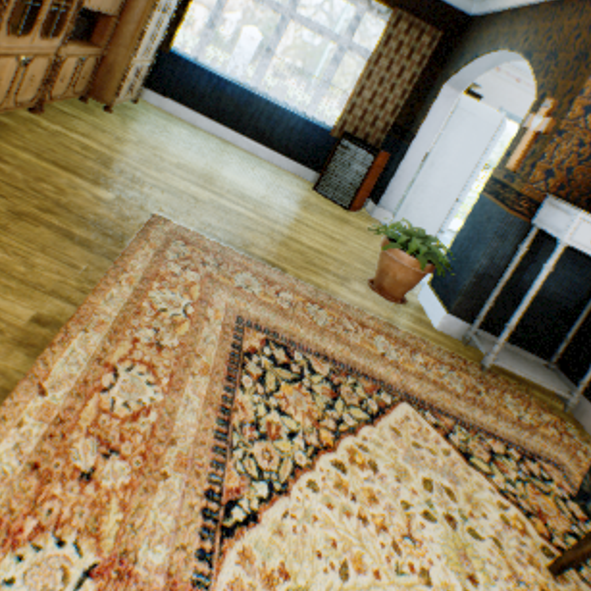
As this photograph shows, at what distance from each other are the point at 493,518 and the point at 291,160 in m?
6.50

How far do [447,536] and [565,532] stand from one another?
84 centimetres

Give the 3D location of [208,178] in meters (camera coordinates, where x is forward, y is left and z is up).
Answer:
(5.97, 0.86, 1.19)

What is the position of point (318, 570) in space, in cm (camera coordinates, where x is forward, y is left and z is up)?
(202, -7, -82)

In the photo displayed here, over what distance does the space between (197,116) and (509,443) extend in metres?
6.26

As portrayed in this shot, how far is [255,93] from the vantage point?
8.21 metres

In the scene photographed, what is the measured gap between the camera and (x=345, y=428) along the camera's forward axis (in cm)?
288

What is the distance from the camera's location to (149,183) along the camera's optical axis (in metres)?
4.83

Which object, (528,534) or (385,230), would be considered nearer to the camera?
(528,534)

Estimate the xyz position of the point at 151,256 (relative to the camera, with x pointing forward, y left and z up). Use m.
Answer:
(3.49, 0.83, 0.24)

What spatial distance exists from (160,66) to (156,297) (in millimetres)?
5992

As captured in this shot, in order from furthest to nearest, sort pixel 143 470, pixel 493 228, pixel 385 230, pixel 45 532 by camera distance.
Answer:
pixel 385 230, pixel 493 228, pixel 143 470, pixel 45 532

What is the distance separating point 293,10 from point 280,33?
0.36 metres

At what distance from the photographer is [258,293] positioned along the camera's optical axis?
382 cm

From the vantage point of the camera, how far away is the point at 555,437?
4.16m

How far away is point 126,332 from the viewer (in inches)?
105

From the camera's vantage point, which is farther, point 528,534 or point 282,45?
point 282,45

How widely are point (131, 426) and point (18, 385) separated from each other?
0.39 metres

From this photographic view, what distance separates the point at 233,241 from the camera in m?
4.58

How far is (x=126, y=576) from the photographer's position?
65.0 inches

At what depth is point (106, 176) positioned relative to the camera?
448 cm

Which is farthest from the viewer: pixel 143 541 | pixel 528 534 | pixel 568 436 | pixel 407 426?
pixel 568 436
